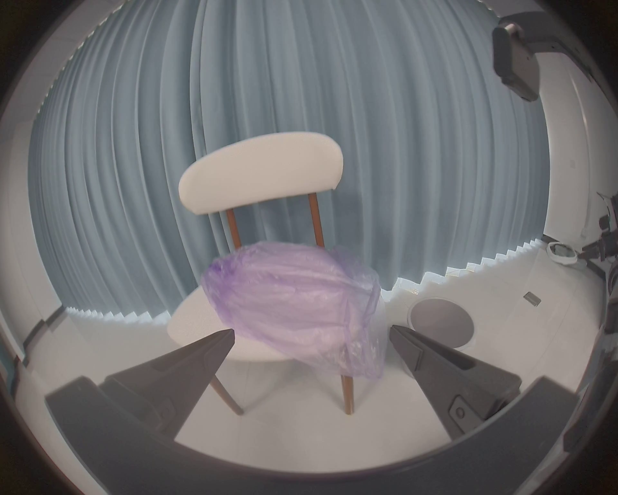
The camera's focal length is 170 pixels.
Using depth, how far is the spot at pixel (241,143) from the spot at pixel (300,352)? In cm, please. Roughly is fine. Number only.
48

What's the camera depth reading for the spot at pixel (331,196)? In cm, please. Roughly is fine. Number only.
69

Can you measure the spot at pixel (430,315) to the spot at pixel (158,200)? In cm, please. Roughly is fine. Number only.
114

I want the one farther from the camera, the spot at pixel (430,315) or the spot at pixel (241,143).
spot at pixel (430,315)

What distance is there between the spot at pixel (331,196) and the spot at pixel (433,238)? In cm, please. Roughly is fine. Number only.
65

